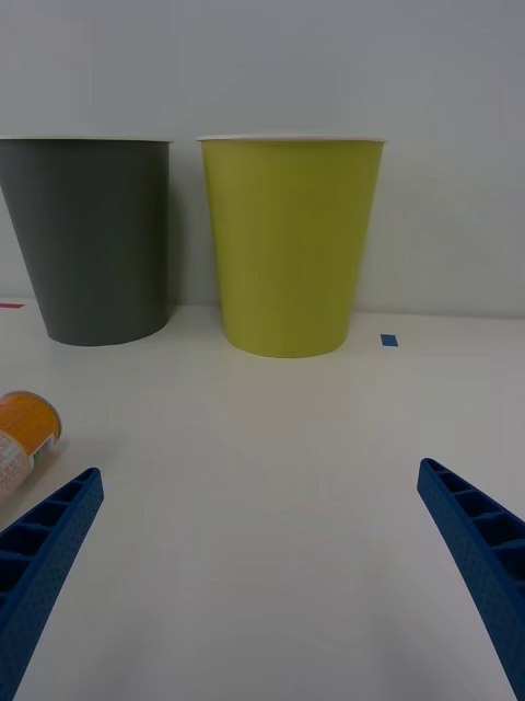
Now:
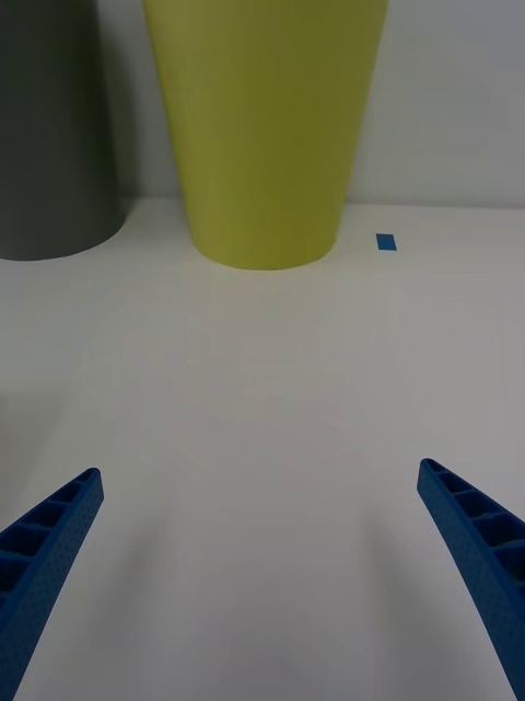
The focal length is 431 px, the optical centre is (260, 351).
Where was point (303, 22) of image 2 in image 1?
[316, 177]
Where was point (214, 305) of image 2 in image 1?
[243, 381]
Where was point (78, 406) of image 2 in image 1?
[128, 449]
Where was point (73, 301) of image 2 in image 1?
[125, 376]
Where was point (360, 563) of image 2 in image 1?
[367, 570]
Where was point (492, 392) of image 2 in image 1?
[483, 450]
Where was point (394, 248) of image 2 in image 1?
[396, 344]
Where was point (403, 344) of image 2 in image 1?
[404, 413]
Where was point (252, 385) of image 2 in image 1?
[274, 438]
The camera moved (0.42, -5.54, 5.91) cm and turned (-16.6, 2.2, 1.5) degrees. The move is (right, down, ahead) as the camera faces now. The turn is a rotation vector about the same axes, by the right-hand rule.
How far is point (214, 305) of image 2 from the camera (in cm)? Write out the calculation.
In image 1: (243, 381)
Lens distortion: small
Without the rotation = (243, 381) rotated by (16.6, -2.2, -1.5) degrees = (225, 255)
Parallax in y = 255 - 305 = -50 px
Pixels from centre = 255 - 351 = -96 px
Depth = (focal length · move down - pixels from centre · move ahead) / parallax = (431 · (-5.54) - (-96) · 5.91) / (-50) = (-2387.74 - (-567.36)) / (-50) = -1820.38 / (-50) = 36.4 cm
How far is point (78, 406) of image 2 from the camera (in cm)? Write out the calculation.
In image 1: (128, 449)
Lens distortion: small
Without the rotation = (128, 449) rotated by (16.6, -2.2, -1.5) degrees = (114, 326)
Parallax in y = 326 - 406 = -80 px
Pixels from centre = 326 - 351 = -25 px
Depth = (focal length · move down - pixels from centre · move ahead) / parallax = (431 · (-5.54) - (-25) · 5.91) / (-80) = (-2387.74 - (-147.75)) / (-80) = -2239.99 / (-80) = 28.0 cm
